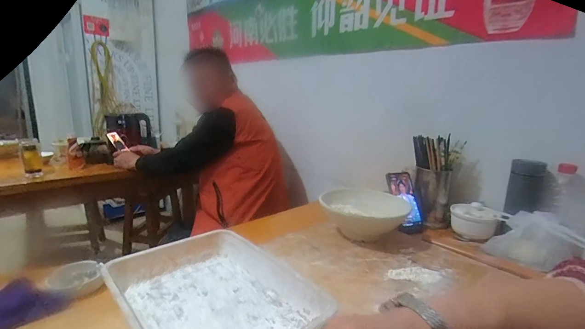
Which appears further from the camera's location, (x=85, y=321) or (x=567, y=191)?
(x=567, y=191)

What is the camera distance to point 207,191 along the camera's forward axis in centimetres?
126.4

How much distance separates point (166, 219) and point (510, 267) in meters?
2.40

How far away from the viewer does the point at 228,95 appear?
1194 millimetres

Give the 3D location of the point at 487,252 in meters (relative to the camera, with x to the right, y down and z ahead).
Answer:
(0.452, 0.203, 0.726)

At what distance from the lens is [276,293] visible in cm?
51.9

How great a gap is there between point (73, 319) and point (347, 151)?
148.1 centimetres

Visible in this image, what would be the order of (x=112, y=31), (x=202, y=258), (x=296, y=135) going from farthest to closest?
(x=112, y=31) → (x=296, y=135) → (x=202, y=258)

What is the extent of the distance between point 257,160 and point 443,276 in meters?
0.85

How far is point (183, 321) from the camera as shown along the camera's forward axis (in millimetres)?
452

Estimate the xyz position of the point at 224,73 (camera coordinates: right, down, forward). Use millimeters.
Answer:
(-255, -339, 1168)

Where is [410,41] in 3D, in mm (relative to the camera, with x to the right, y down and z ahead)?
(437, -456, 1155)

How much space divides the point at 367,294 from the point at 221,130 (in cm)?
88.3

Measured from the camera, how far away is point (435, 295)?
559mm

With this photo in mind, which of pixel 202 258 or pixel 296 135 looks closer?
pixel 202 258

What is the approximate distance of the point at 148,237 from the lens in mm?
2181

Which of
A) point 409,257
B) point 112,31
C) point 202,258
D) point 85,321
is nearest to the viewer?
point 85,321

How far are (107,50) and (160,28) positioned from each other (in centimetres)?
44.3

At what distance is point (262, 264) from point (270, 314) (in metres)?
0.09

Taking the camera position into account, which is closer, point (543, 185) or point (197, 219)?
point (543, 185)

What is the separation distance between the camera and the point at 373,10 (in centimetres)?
118.6

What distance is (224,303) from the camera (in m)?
0.49

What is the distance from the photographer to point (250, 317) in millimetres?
470
